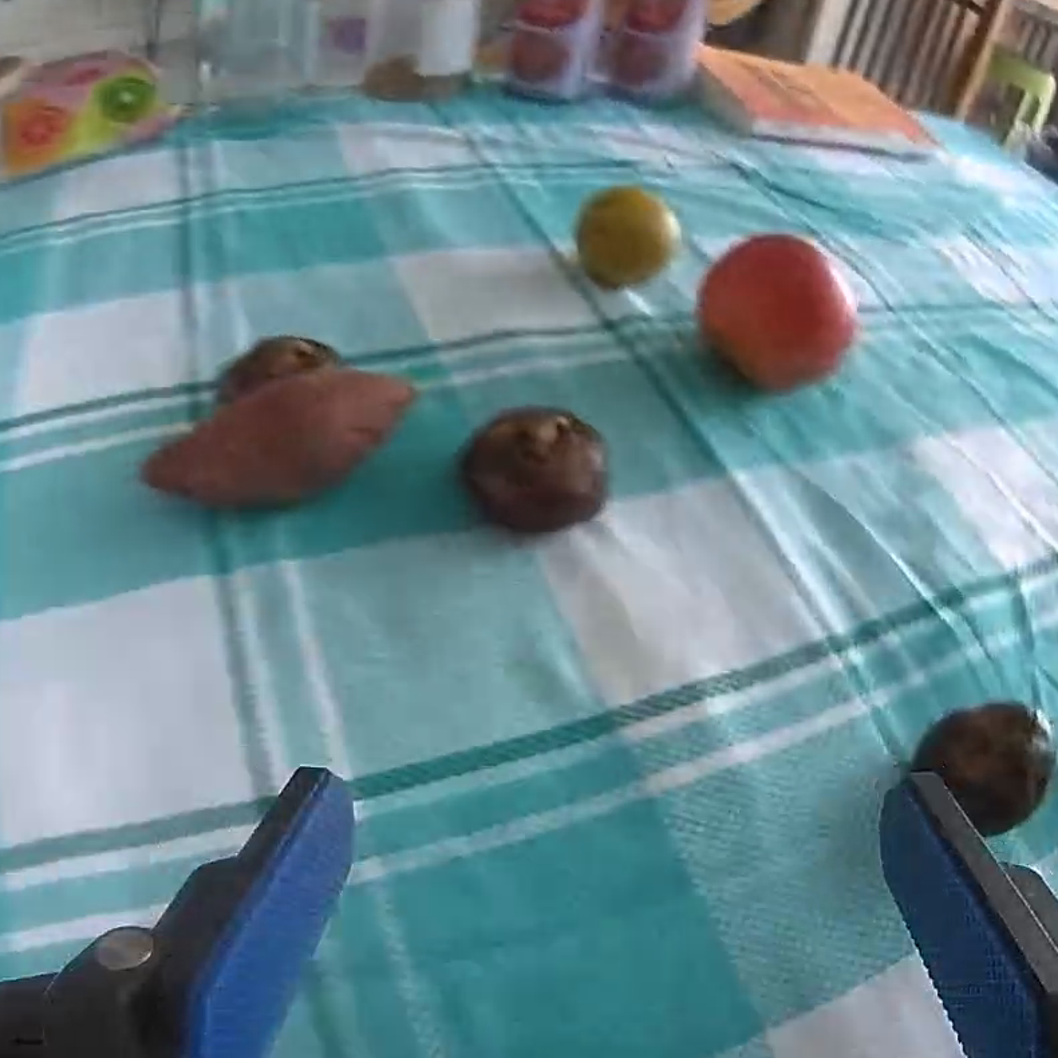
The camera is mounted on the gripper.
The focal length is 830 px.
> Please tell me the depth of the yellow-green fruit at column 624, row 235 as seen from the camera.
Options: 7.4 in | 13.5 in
13.5 in
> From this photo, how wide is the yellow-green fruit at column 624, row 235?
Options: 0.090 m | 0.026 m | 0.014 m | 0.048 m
0.048 m
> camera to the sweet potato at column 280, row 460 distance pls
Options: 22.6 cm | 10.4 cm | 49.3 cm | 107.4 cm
22.6 cm
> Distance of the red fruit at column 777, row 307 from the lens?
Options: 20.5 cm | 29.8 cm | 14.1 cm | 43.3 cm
29.8 cm
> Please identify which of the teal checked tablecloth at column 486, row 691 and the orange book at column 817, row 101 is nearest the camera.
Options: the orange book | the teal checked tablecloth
the teal checked tablecloth
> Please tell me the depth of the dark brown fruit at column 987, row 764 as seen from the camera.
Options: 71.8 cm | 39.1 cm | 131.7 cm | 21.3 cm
21.3 cm
